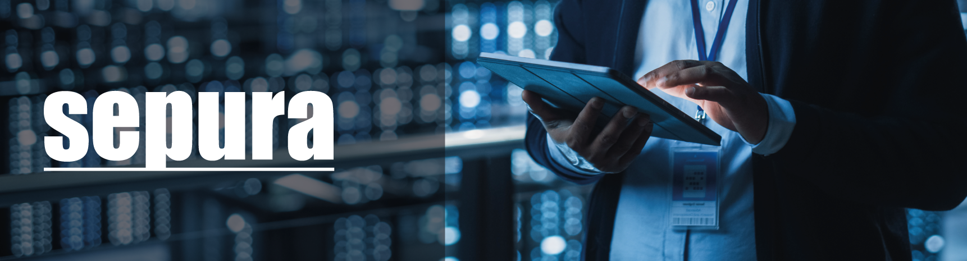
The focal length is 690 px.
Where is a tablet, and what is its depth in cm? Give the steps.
Location: (597, 85)
Opposite edges: (480, 54), (720, 137)
Span in the image = sqrt((720 - 480)^2 + (137 - 54)^2) = 254 px
Actual span: about 24.2 cm
Depth = focal length * actual span / span in the image = 690 * 24.2 / 254 = 65.7 cm
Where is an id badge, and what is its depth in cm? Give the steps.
Location: (694, 187)
Opposite edges: (693, 228), (695, 146)
Span in the image = sqrt((695 - 693)^2 + (228 - 146)^2) = 82 px
Actual span: about 9.4 cm
Depth = focal length * actual span / span in the image = 690 * 9.4 / 82 = 79.1 cm
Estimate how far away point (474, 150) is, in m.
1.183
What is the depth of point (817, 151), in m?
0.675
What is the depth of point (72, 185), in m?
0.949
